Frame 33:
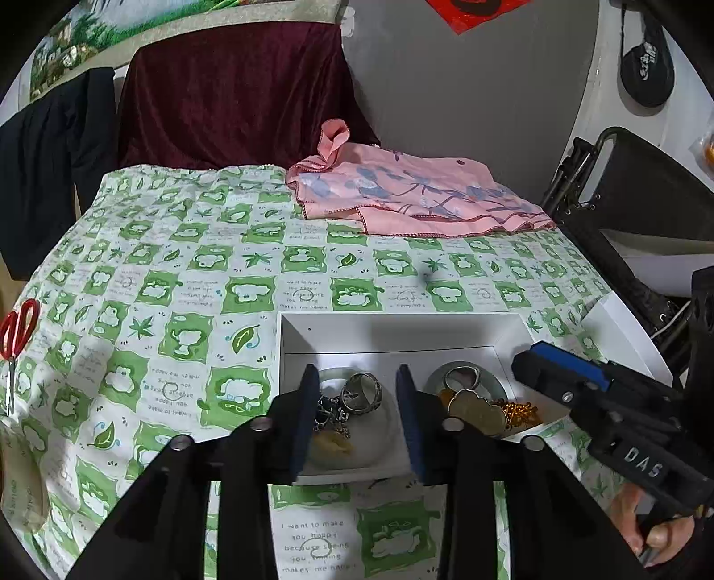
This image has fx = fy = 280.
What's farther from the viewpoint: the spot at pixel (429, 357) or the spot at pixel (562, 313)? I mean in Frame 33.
The spot at pixel (562, 313) is deeper.
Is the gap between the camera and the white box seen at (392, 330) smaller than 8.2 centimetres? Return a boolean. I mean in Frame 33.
false
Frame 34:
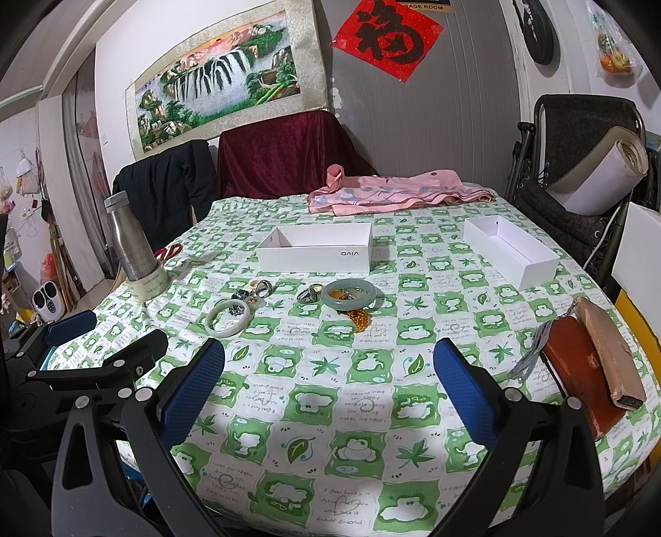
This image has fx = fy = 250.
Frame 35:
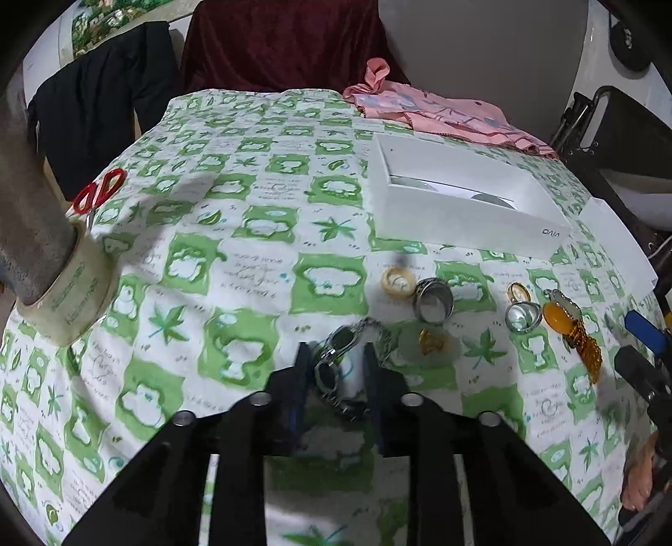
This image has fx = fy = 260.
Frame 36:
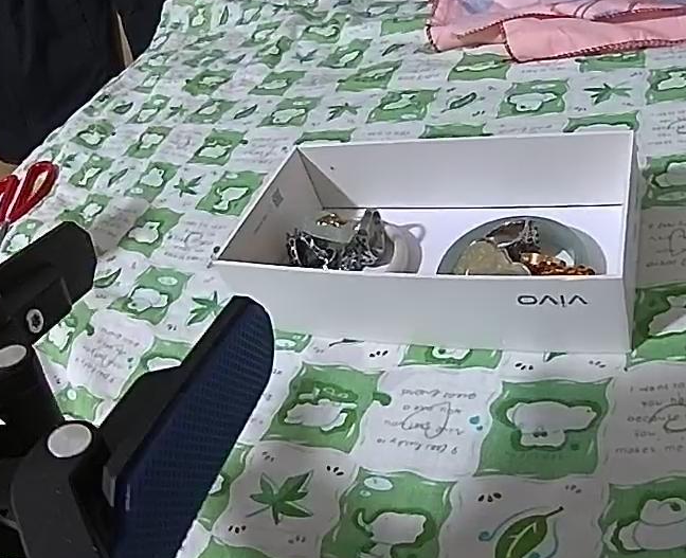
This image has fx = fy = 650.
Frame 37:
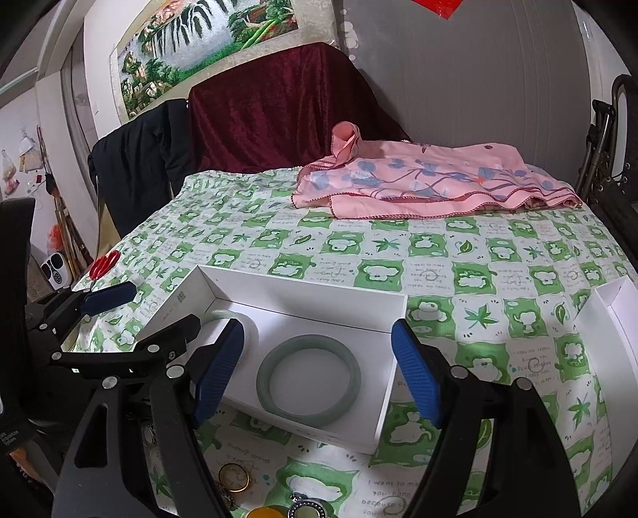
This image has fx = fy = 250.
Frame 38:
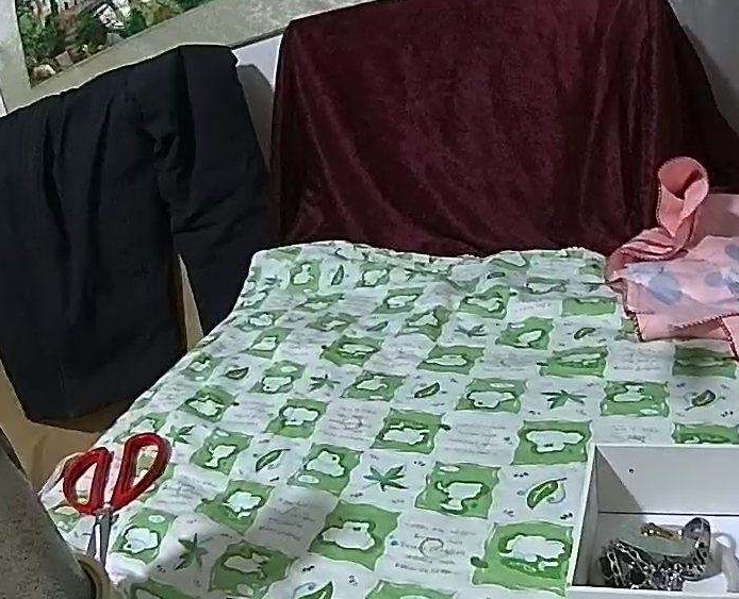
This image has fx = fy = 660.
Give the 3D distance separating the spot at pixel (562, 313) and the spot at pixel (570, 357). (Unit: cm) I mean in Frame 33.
Around 21.0 centimetres, point to point.
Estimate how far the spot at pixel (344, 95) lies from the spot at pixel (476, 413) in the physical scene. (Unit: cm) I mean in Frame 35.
About 50.8 centimetres apart.
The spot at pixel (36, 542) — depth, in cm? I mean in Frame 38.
About 25.1 centimetres.
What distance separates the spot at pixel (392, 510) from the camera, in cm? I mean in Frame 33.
12.5 centimetres from the camera.
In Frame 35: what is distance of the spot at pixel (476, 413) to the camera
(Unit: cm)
I'd estimate 11.1 centimetres.
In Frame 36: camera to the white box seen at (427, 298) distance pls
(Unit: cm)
Roughly 26.0 centimetres.
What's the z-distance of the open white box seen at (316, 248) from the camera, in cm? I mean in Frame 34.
Around 38.4 centimetres.
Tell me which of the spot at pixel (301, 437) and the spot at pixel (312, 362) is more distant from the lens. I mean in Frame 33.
The spot at pixel (312, 362) sits farther back.
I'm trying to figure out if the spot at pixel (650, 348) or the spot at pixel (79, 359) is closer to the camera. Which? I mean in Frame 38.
the spot at pixel (650, 348)
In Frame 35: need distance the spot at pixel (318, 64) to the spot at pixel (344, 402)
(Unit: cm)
Straight line: 59.8 centimetres.
